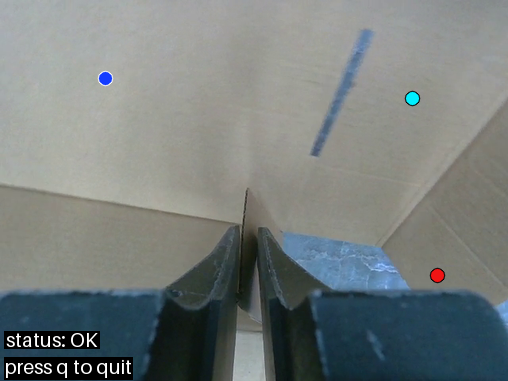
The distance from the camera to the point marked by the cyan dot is 14 centimetres.
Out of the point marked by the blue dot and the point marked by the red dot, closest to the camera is the point marked by the blue dot.
